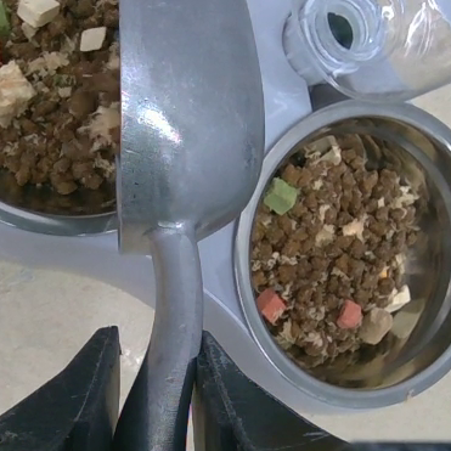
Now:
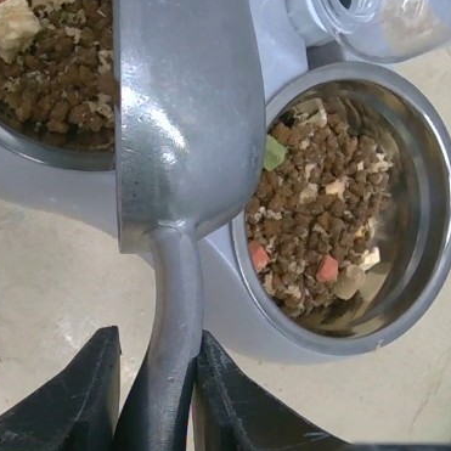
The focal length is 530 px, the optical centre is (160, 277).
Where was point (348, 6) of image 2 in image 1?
[348, 45]
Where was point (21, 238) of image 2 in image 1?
[30, 299]
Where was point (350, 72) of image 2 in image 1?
[359, 109]
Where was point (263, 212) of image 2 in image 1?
[277, 257]
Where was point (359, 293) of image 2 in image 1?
[391, 333]
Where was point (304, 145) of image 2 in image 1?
[317, 185]
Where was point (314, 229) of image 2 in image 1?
[333, 272]
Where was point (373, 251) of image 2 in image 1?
[403, 289]
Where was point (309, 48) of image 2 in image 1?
[312, 87]
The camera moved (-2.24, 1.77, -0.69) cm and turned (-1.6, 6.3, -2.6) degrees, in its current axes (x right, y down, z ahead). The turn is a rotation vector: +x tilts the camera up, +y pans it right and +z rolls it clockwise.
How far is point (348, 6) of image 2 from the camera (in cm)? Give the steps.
Match in image 1: (348, 45)
Lens distortion: small
With the camera's turn undone = (348, 45) rotated by (1.6, -6.3, 2.6) degrees = (297, 43)
Parallax in x = 297 − 348 = -51 px
Pixels from centre = 297 − 160 = 137 px
Depth = (focal length × move right − pixels from centre × move ahead) / parallax = (530 × (-2.24) − 137 × (-0.69)) / (-51) = (-1187.2 − (-94.53)) / (-51) = -1092.67 / (-51) = 21.4 cm
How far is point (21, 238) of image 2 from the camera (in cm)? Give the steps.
Match in image 1: (30, 299)
Lens distortion: small
With the camera's turn undone = (30, 299) rotated by (1.6, -6.3, 2.6) degrees = (-34, 277)
Parallax in x = -34 − 21 = -55 px
Pixels from centre = -34 − 160 = -194 px
Depth = (focal length × move right − pixels from centre × move ahead) / parallax = (530 × (-2.24) − (-194) × (-0.69)) / (-55) = (-1187.2 − 133.86) / (-55) = -1321.06 / (-55) = 24.0 cm
